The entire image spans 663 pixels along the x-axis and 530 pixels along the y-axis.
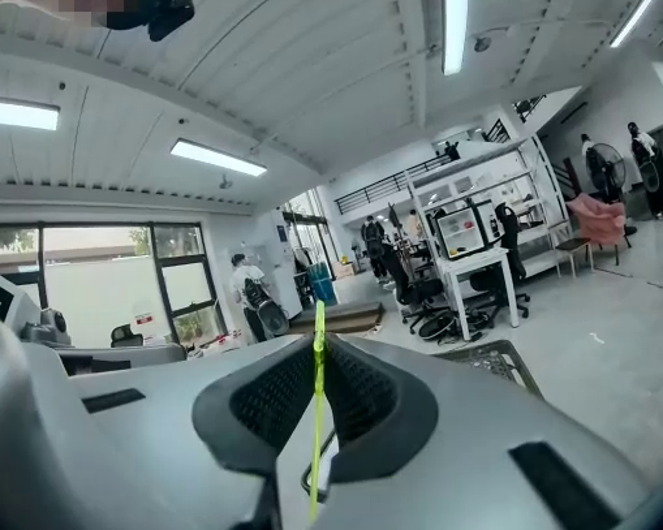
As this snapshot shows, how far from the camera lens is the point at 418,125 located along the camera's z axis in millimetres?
2570

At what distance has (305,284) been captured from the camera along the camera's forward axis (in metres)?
5.02

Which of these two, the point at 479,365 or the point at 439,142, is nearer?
the point at 479,365

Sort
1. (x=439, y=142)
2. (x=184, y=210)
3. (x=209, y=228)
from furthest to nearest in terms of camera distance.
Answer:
(x=439, y=142), (x=209, y=228), (x=184, y=210)

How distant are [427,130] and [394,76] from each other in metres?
1.32

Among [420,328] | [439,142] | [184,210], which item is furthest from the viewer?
[439,142]

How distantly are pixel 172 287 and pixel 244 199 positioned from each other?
2.12 meters

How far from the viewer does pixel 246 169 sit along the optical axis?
2.08 metres

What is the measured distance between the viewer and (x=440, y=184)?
650.7 cm

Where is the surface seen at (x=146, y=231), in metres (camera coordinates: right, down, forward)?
(-2.880, -0.448, 2.337)

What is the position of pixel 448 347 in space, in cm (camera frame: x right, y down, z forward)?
(112.2, 81.0, 171.1)

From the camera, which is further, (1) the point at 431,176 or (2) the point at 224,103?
(1) the point at 431,176

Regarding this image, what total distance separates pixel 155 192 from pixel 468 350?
3.71 m

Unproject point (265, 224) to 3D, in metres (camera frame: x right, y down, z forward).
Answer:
(-1.600, -0.954, 4.505)

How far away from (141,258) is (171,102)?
7.808 feet

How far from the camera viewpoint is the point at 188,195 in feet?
8.73

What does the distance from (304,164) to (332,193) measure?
3.66 metres

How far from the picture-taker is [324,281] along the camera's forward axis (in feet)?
15.35

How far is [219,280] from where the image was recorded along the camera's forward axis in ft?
10.20

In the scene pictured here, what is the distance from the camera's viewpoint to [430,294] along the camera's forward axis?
2.20 metres

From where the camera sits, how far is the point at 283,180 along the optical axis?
3366 millimetres

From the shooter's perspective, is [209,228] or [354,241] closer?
[209,228]

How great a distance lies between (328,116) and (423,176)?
56.69 inches
